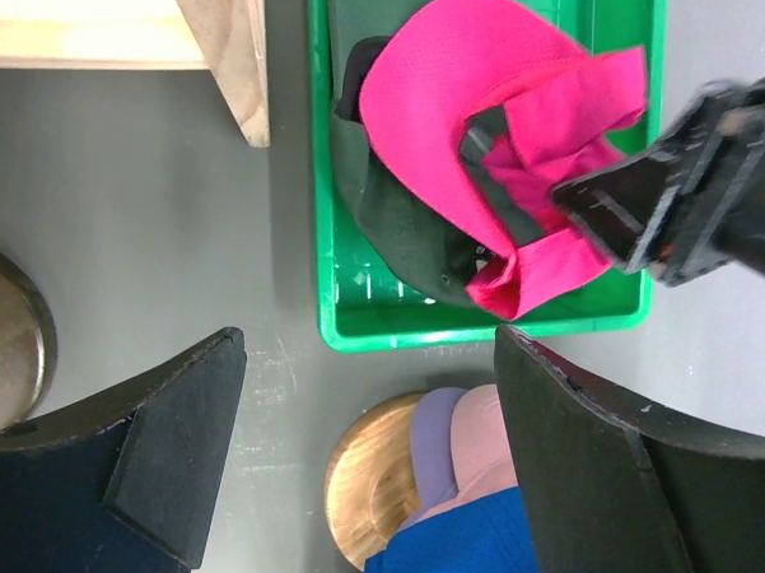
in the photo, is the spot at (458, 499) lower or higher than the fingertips In the photo, the spot at (458, 499) appears lower than the fingertips.
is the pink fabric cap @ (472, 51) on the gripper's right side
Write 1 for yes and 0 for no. 1
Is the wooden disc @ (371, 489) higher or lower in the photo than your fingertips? The wooden disc @ (371, 489) is lower in the photo.
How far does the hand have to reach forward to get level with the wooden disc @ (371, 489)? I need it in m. About 0.037 metres.
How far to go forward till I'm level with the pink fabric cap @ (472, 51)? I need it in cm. I'd say 25.0 centimetres.
